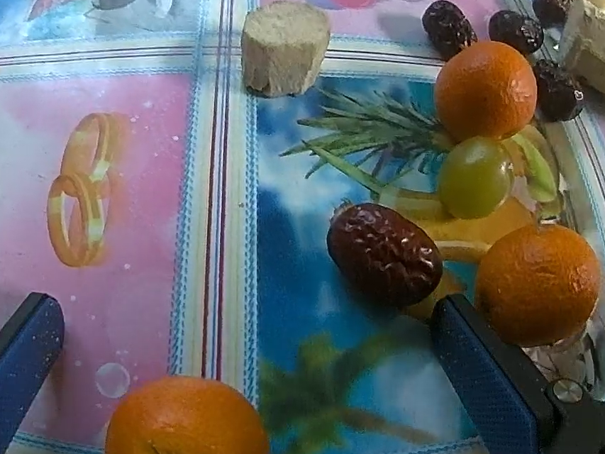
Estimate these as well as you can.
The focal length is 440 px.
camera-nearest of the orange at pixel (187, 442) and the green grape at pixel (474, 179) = The orange
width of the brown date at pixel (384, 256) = 0.02 metres
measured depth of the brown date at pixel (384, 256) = 0.10 metres
